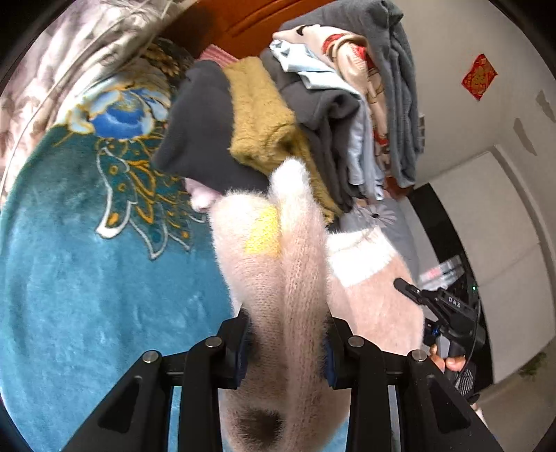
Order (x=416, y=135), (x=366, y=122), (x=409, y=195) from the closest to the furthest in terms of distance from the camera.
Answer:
(x=366, y=122)
(x=416, y=135)
(x=409, y=195)

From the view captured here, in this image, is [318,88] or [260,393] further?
[318,88]

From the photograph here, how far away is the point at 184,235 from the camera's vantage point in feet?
0.59

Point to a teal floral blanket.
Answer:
(87, 278)

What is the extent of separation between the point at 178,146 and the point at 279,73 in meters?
0.12

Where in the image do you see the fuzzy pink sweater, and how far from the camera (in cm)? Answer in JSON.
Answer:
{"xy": [278, 264], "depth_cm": 10.1}

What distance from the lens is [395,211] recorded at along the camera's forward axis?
1.07 metres

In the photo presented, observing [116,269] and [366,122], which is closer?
[116,269]

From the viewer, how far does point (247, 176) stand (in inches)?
7.20

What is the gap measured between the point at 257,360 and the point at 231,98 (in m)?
0.21

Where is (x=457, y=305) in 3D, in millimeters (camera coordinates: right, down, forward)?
(222, 77, 193)

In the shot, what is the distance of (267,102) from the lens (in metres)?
0.14

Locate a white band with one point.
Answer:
(358, 257)

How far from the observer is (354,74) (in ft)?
0.39

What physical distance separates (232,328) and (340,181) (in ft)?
0.69

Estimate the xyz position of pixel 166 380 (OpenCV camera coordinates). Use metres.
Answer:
(-0.043, 0.051, 0.060)

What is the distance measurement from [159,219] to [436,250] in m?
1.94

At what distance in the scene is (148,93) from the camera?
0.18 m

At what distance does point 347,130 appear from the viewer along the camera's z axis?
0.17 meters

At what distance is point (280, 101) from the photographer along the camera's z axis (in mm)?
140
